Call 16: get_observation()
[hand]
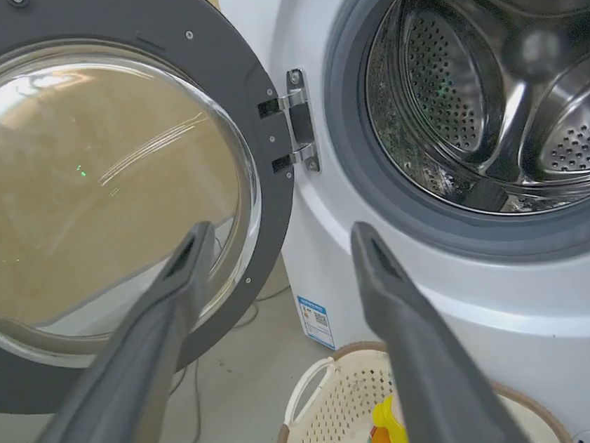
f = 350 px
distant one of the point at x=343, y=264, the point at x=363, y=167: point at x=343, y=264
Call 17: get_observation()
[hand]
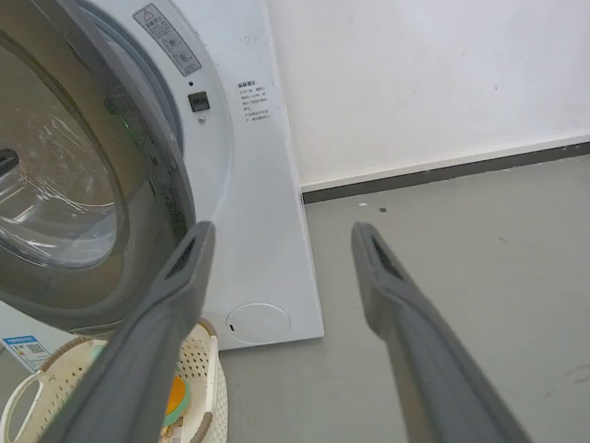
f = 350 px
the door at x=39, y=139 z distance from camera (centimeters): 42
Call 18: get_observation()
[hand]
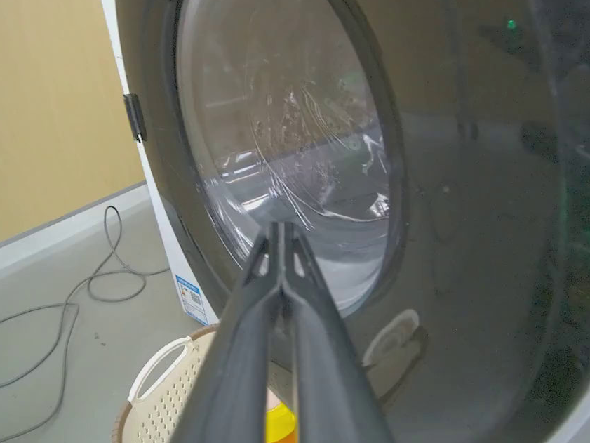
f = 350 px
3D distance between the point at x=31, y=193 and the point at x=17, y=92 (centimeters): 26
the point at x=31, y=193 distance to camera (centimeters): 90
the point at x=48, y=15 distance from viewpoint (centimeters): 79
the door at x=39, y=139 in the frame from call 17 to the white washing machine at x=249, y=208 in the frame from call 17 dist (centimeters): 29
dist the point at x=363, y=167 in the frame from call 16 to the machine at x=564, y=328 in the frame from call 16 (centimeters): 28
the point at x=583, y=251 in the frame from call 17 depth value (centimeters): 74
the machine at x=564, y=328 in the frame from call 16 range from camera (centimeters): 36
